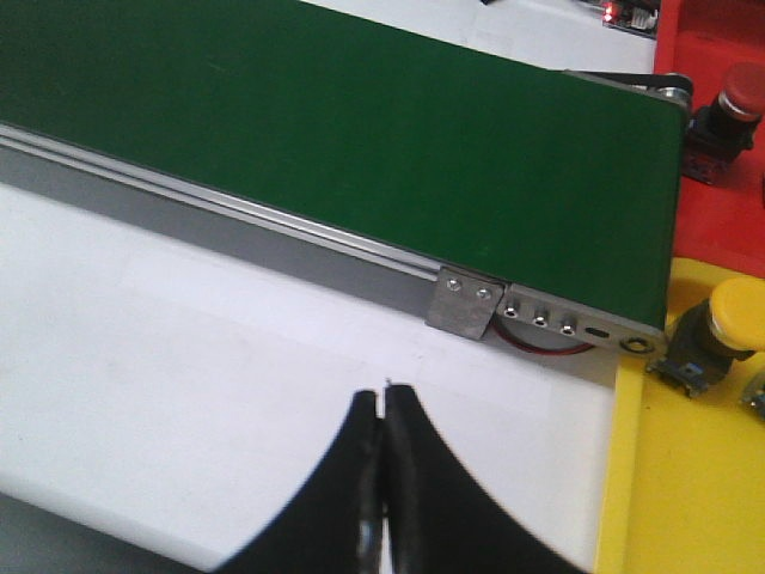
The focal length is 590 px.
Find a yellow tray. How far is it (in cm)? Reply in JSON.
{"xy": [684, 499], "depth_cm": 31.0}
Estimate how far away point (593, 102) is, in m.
0.344
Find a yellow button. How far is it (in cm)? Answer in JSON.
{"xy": [736, 301], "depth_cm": 28.0}
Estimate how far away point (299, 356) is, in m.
0.338
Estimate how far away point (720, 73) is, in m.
0.462
